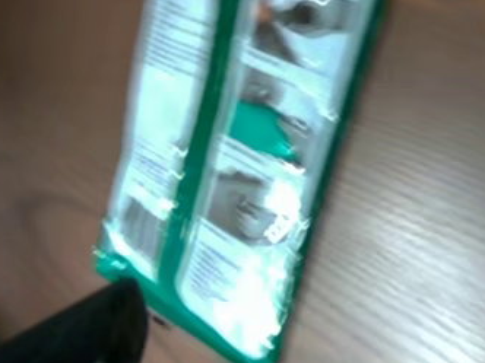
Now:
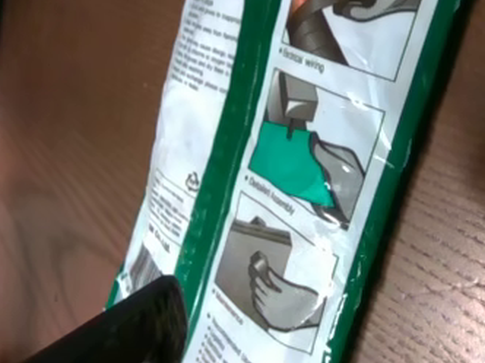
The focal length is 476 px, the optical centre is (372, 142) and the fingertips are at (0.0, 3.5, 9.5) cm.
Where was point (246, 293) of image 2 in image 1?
[231, 222]
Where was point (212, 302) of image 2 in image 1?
[204, 232]
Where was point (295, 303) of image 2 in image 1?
[270, 225]
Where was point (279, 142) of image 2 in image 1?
[250, 116]
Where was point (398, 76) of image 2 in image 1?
[337, 75]
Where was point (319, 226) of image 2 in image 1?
[283, 174]
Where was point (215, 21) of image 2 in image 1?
[188, 23]
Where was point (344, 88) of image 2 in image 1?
[299, 81]
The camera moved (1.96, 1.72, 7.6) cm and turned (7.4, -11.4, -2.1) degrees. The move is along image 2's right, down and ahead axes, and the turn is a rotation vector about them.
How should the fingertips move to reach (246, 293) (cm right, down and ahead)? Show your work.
Match in image 1: (231, 222)
Lens distortion: small
Corrected for the turn = (231, 222) rotated by (-7.4, 11.4, 2.1) degrees = (323, 279)
Shift in x = 323 - 246 = 77 px
Pixels from centre = 323 - 372 = -49 px
Depth = (focal length * move right - pixels from centre * move ahead) / shift = (476 * 1.96 - (-49) * 7.6) / 77 = (932.96 - (-372.4)) / 77 = 1305.36 / 77 = 17.0 cm
Right of the camera = (x - centre x) * depth / focal length = (246 - 372) * 17.0 / 476 = -4.5 cm
Down from the camera = (y - centre y) * depth / focal length = (293 - 142) * 17.0 / 476 = 5.4 cm
From the fingertips = (right, down, depth) - fingertips = (-4.5, 5.4, 17.0) - (0.0, 3.5, 9.5) = (-4.5, 1.9, 7.5) cm
Between the fingers? no
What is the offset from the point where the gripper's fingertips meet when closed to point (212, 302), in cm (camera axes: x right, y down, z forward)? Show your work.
Match in image 1: (204, 232)
Lens distortion: small
Corrected for the turn = (204, 232) rotated by (-7.4, 11.4, 2.1) degrees = (297, 287)
Shift in x = 297 - 212 = 85 px
Pixels from centre = 297 - 372 = -75 px
Depth = (focal length * move right - pixels from centre * move ahead) / shift = (476 * 1.96 - (-75) * 7.6) / 85 = (932.96 - (-570)) / 85 = 1502.96 / 85 = 17.7 cm
Right of the camera = (x - centre x) * depth / focal length = (212 - 372) * 17.7 / 476 = -5.9 cm
Down from the camera = (y - centre y) * depth / focal length = (302 - 142) * 17.7 / 476 = 5.9 cm
From the fingertips = (right, down, depth) - fingertips = (-5.9, 5.9, 17.7) - (0.0, 3.5, 9.5) = (-5.9, 2.4, 8.2) cm
Between the fingers? no
